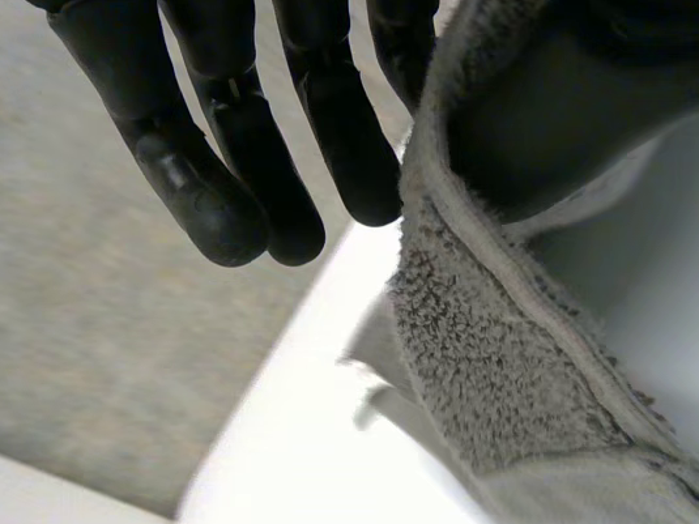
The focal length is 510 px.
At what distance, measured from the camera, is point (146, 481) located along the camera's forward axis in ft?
2.086

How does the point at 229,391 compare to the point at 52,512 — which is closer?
the point at 52,512

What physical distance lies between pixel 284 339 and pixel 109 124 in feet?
1.061

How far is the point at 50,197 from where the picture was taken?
58.3 cm

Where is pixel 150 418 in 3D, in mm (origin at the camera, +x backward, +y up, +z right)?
(-632, -191, -241)

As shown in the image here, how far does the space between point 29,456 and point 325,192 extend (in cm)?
46.5

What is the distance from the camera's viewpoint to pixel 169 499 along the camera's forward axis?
0.642 m

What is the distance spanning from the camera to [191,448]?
0.650m

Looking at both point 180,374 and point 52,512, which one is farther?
point 180,374

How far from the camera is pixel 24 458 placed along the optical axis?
23.31 inches

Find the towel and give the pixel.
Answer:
(507, 344)

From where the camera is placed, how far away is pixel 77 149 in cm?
58.7

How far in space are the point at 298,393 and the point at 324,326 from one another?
8.1 centimetres

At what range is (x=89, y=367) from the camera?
23.90 inches

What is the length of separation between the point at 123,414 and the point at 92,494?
0.092 meters

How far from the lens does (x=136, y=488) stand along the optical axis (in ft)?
2.073

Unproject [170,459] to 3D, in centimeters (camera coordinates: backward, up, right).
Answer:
(-64.2, -24.5, -22.1)
